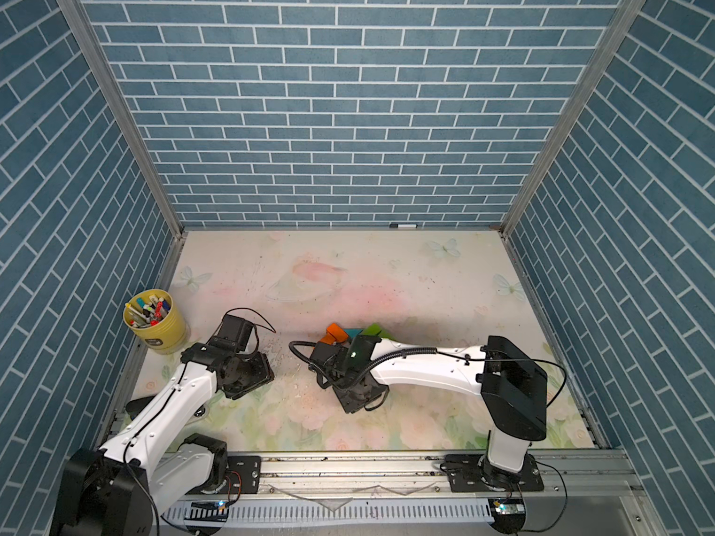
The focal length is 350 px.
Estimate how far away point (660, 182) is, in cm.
69.4
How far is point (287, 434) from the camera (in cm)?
81.4
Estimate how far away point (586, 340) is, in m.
0.897
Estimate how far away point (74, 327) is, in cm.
76.5
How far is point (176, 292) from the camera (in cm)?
106.2
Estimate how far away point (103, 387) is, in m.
0.871
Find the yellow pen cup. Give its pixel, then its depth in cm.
(152, 315), 90.0 cm
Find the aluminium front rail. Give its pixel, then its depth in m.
(404, 493), 0.735 m
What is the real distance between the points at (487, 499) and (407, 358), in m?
0.450
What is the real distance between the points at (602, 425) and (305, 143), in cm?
107.1
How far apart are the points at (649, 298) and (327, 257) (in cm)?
80.4
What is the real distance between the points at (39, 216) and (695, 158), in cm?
123.0
